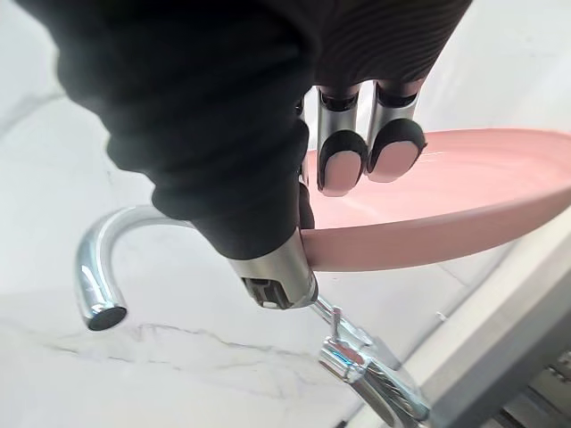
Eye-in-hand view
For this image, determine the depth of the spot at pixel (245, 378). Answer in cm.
41.1 centimetres
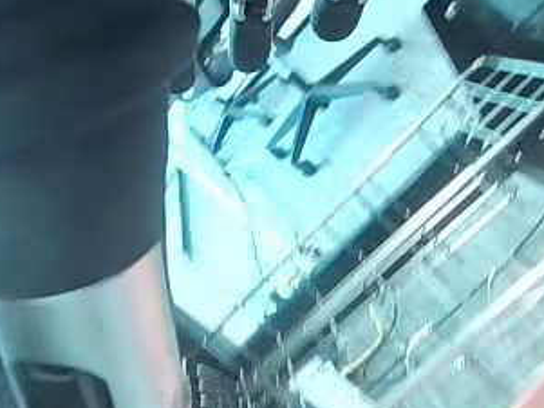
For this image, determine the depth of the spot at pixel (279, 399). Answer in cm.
54.2 centimetres
